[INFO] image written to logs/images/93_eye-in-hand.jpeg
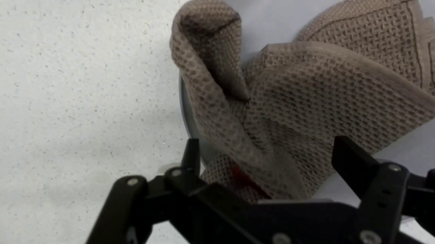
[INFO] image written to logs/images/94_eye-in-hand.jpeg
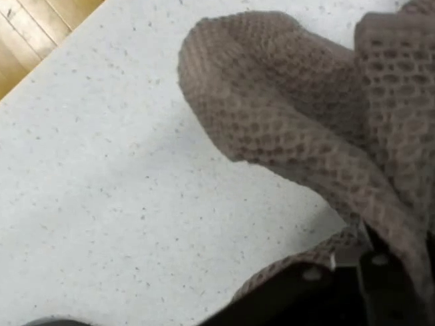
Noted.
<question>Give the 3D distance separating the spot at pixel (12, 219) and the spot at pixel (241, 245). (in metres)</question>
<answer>0.166 m.</answer>
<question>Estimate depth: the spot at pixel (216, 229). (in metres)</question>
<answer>0.323 m.</answer>
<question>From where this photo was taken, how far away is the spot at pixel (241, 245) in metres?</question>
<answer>0.322 m.</answer>
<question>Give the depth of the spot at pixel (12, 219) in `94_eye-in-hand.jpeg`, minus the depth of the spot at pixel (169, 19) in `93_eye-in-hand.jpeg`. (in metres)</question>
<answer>0.152 m.</answer>
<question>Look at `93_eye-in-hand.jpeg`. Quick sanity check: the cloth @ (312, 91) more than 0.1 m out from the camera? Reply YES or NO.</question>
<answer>YES.</answer>
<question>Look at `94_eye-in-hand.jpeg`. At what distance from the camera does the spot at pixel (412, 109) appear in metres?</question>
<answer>0.146 m.</answer>
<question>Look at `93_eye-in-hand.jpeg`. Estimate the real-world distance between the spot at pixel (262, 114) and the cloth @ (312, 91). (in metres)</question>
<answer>0.039 m.</answer>
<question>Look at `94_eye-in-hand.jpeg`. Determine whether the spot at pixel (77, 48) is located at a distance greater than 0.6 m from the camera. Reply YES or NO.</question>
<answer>NO.</answer>
